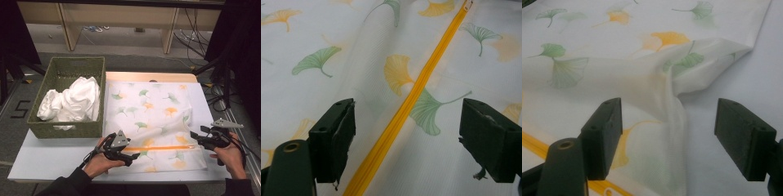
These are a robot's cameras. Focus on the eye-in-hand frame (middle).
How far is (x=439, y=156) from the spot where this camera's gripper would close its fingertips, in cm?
5.1

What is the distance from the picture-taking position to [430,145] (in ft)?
0.464

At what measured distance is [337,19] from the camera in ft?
0.845

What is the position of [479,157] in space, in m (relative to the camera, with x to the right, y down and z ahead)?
(0.040, 0.027, 0.080)

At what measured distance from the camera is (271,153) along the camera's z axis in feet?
0.447

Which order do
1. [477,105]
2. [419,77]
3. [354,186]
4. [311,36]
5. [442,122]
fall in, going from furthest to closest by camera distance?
[311,36] → [419,77] → [442,122] → [354,186] → [477,105]

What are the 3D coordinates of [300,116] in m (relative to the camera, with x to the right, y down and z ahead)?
(-0.080, 0.016, 0.157)

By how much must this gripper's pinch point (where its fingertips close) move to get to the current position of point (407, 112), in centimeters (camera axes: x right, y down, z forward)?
(0.3, 0.5, 4.5)

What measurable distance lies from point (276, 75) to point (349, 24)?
0.119m

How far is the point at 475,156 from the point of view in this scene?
0.271ft

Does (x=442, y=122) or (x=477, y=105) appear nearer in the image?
(x=477, y=105)

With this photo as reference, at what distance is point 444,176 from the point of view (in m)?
0.128

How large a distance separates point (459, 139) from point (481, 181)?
3.3 cm

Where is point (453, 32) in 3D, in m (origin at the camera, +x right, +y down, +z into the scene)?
(0.083, -0.086, 0.232)

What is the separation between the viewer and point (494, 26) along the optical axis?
24.4 centimetres

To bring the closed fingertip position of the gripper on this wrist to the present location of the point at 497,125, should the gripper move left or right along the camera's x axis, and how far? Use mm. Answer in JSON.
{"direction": "right", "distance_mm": 31}

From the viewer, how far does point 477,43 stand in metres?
0.221

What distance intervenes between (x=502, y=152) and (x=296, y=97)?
0.169m

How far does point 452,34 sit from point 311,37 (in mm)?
183

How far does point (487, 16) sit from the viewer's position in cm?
25.8

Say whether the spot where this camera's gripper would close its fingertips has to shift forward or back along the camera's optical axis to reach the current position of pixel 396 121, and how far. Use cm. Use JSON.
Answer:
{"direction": "forward", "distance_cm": 4.0}

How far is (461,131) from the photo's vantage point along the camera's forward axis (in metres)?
0.094

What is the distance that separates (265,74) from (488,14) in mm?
303

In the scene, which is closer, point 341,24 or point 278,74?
point 278,74

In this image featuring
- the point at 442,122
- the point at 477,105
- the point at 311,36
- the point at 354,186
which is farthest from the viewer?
the point at 311,36

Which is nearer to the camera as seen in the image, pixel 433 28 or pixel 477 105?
pixel 477 105

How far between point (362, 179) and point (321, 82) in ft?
0.349
